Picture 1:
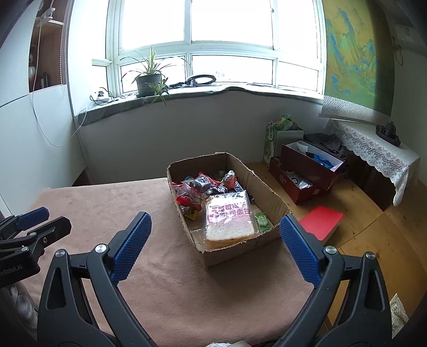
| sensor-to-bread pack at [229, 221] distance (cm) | 26.7 |
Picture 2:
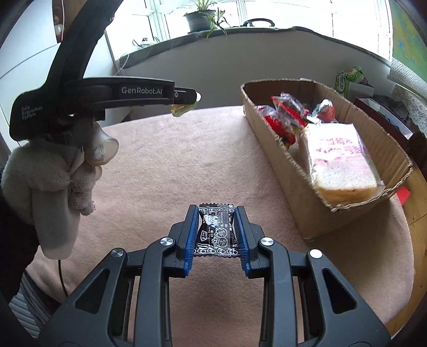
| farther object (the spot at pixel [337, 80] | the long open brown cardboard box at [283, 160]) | spot at pixel [337, 80] |
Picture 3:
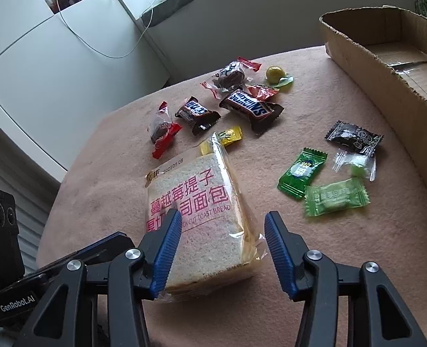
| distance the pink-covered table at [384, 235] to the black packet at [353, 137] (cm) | 8.6 |
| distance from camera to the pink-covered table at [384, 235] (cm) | 9.7 |
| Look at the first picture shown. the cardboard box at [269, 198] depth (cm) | 30.6 |
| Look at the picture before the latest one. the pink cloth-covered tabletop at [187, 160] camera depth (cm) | 23.8 |
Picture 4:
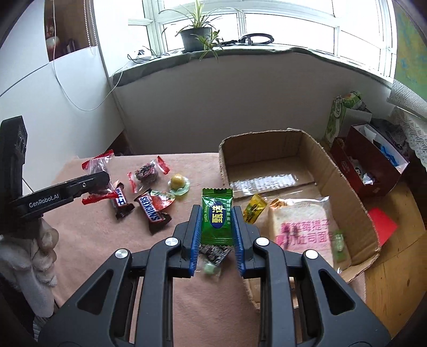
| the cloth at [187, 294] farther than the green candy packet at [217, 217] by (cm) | 4.3 |
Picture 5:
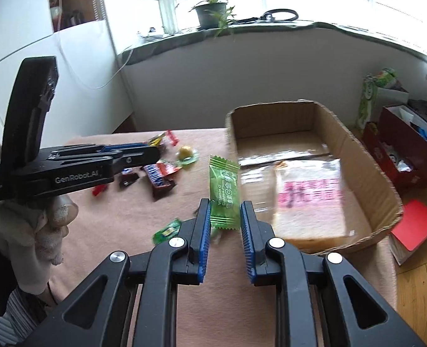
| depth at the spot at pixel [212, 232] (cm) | 22.3 |
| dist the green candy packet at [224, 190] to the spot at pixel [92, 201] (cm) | 29.4 |
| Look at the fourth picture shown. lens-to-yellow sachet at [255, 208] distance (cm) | 21.9 |
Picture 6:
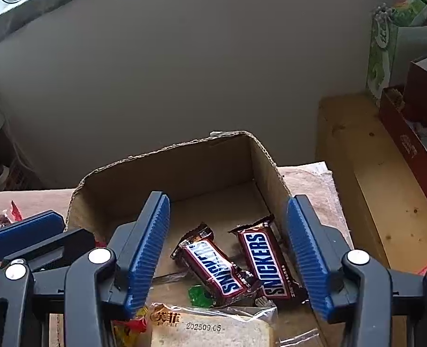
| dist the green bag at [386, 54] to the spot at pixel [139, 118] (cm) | 66.2 |
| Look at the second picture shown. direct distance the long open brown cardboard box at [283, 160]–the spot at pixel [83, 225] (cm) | 27.4 |
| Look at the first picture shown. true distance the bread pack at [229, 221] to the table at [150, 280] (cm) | 17.0 |
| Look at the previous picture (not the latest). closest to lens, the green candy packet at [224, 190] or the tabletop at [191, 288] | green candy packet |
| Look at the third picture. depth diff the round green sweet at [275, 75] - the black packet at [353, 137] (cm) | 9.4 |
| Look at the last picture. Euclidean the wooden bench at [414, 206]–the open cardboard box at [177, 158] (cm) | 48.5 |
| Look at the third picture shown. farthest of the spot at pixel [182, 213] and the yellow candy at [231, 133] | yellow candy at [231, 133] |
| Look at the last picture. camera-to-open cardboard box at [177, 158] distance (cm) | 26.1 |
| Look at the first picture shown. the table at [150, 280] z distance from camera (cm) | 20.4 |
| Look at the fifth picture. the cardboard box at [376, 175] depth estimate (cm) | 16.8 |
